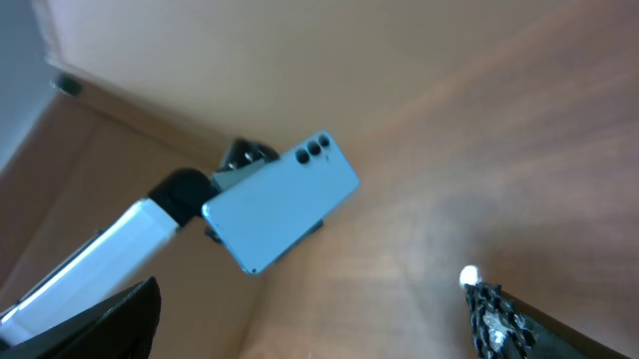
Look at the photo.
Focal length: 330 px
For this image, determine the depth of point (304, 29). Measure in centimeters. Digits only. 60.6
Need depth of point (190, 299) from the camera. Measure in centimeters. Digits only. 90.1
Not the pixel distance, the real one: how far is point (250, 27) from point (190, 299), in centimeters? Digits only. 72.5
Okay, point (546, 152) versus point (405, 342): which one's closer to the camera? point (546, 152)
